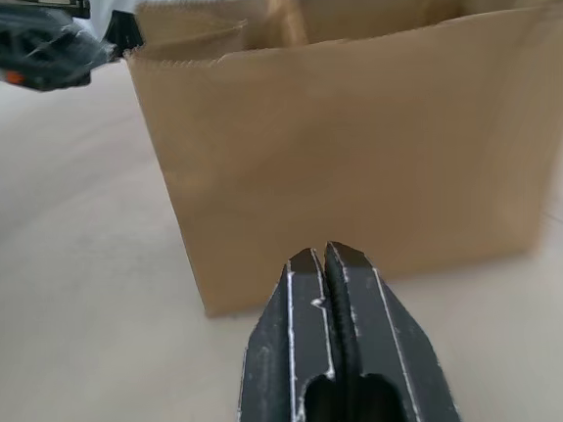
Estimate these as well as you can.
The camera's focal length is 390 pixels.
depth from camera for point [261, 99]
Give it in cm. I'd estimate 11.9 cm.
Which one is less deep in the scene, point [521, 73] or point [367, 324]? Point [367, 324] is nearer.
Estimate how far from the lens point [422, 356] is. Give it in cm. Maybe 6.0 cm.
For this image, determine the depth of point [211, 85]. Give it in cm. Around 11.6 cm.
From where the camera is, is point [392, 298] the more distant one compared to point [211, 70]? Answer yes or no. no
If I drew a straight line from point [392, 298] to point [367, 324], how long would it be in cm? ~0.9 cm
